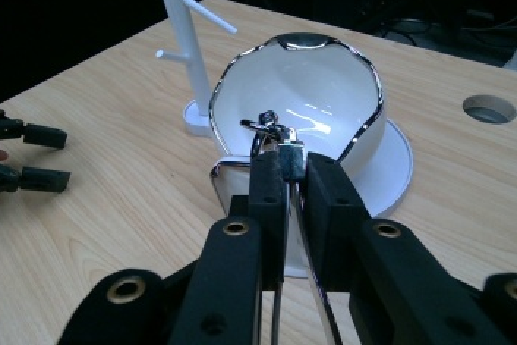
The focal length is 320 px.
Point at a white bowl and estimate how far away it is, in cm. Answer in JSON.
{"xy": [303, 77], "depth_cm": 29.0}
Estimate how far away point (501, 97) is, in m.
0.344
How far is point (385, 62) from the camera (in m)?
0.416
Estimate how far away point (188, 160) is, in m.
0.339
